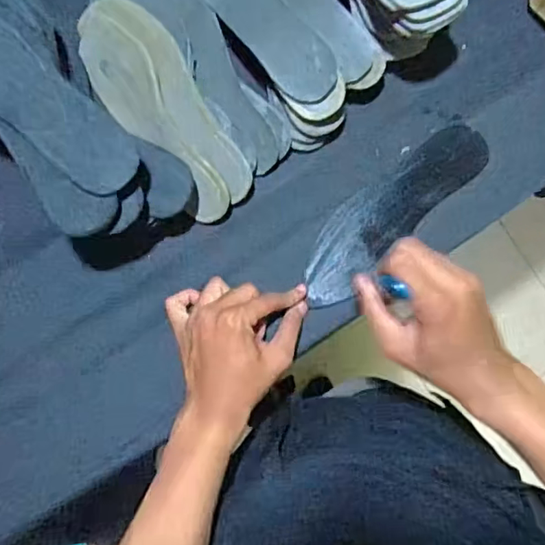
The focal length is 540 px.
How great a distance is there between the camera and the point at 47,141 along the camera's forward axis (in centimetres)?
42.7

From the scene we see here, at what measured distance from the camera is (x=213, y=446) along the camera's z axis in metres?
0.435

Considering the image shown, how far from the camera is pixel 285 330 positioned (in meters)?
0.489

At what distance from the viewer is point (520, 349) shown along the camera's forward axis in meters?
1.434

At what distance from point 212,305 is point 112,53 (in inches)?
10.77

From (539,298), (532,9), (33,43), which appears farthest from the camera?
(539,298)

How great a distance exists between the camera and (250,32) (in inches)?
19.60

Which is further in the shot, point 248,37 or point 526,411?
point 248,37

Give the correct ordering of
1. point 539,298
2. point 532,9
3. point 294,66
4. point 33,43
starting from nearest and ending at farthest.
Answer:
point 33,43 → point 294,66 → point 532,9 → point 539,298

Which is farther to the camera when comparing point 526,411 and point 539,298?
point 539,298

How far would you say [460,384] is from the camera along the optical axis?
0.395 metres

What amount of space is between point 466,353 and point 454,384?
0.083ft

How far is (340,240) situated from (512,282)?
1066 millimetres

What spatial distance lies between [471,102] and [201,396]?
0.390 metres

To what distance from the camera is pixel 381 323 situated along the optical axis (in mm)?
414

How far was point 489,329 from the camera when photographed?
393mm

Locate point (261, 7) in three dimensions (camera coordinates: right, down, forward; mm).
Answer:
(-11, -249, 492)

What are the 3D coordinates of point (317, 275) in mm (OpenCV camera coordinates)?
(43, 2, 519)

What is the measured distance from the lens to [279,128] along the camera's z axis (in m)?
0.510

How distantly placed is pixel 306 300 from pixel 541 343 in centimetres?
114.8

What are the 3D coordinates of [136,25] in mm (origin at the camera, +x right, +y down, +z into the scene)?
(-130, -237, 505)

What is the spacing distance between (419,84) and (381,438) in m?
0.348

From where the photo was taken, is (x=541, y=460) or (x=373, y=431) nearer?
(x=541, y=460)
